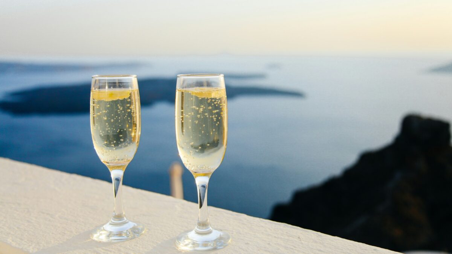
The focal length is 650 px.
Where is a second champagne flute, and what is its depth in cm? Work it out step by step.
Pixel: (201, 147)
Edges: (201, 74), (202, 249)
Size in the image = √((202 − 201)² + (249 − 74)²) = 175 px
True size ≈ 19.4 cm
Distance from the camera = focal length × true size ÷ size in the image = 650 × 19.4 ÷ 175 = 72.1 cm
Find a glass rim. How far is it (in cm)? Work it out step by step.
Pixel: (200, 75)
Edges: (177, 76), (223, 75)
Size in the image = √((223 − 177)² + (76 − 75)²) = 46 px
True size ≈ 5.2 cm
Distance from the camera = focal length × true size ÷ size in the image = 650 × 5.2 ÷ 46 = 73.5 cm
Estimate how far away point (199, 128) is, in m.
0.714
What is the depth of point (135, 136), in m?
0.757
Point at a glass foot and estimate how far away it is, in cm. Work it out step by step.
Pixel: (202, 240)
Edges: (176, 242), (230, 239)
Size in the image = √((230 − 176)² + (242 − 239)²) = 54 px
True size ≈ 6.1 cm
Distance from the camera = focal length × true size ÷ size in the image = 650 × 6.1 ÷ 54 = 73.4 cm
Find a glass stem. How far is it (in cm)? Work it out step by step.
Pixel: (202, 206)
Edges: (202, 176), (203, 233)
Size in the image = √((203 − 202)² + (233 − 176)²) = 57 px
True size ≈ 6.4 cm
Distance from the camera = focal length × true size ÷ size in the image = 650 × 6.4 ÷ 57 = 73.0 cm
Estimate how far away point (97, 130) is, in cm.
75.3
